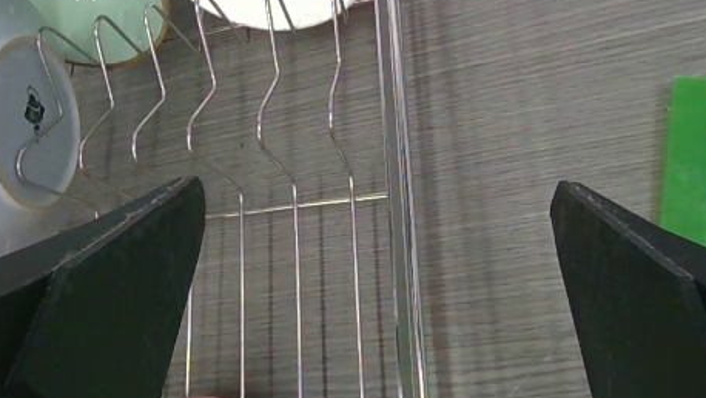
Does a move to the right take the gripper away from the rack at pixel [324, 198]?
yes
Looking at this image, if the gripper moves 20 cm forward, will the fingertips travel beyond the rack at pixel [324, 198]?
yes
